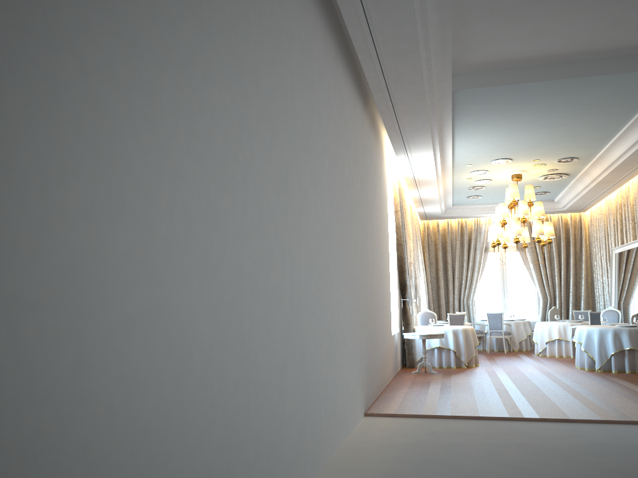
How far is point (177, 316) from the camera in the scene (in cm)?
230

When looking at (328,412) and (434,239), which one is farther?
(434,239)

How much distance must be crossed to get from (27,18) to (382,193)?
837 cm

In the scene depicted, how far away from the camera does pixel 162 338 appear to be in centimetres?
218

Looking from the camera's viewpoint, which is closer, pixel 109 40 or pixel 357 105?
pixel 109 40

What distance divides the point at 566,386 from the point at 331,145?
5.93 meters

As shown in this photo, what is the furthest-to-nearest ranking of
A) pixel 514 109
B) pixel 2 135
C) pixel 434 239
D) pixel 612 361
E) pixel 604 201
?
pixel 434 239 > pixel 604 201 > pixel 612 361 > pixel 514 109 > pixel 2 135

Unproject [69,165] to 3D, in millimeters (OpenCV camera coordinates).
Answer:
(-760, -225, 1683)

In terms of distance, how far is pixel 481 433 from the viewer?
228 inches

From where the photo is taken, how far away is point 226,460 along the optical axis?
2720 millimetres

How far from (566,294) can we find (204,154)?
1634 centimetres

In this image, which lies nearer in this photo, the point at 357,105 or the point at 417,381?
the point at 357,105

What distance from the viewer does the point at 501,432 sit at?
5833mm

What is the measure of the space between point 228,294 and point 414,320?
11.9 meters

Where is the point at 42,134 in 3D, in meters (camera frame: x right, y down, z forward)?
(-0.79, -0.30, 1.57)

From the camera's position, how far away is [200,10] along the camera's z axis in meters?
2.66

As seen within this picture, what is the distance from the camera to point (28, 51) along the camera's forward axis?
1.54 metres

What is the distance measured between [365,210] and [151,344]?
5743mm

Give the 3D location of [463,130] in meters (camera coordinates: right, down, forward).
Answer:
(2.51, -1.89, 9.60)

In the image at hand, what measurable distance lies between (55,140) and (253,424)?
2036 mm

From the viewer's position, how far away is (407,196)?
45.7ft

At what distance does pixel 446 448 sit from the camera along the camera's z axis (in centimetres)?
521

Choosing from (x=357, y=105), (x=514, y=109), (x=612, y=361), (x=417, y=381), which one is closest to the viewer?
(x=357, y=105)
